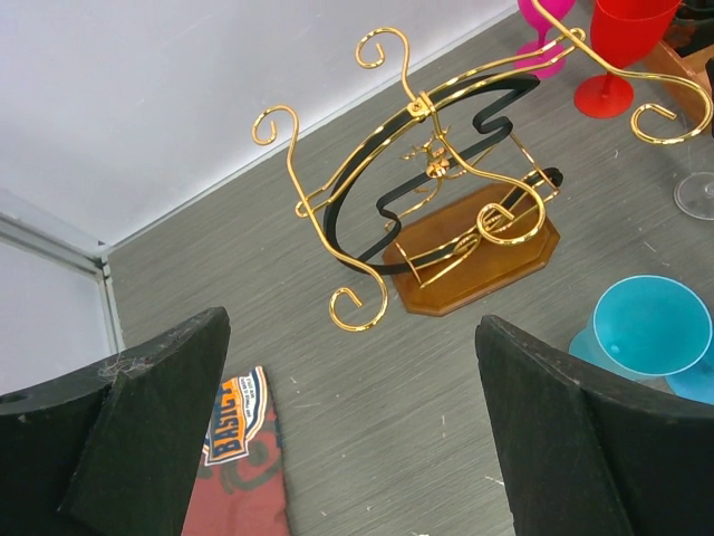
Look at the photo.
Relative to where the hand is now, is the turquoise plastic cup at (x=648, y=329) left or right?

In the photo, the turquoise plastic cup at (x=648, y=329) is found to the right of the gripper.

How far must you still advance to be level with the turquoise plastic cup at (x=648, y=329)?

Moving straight along its axis, the tool tip reaches the level of the turquoise plastic cup at (x=648, y=329) after 137 mm.

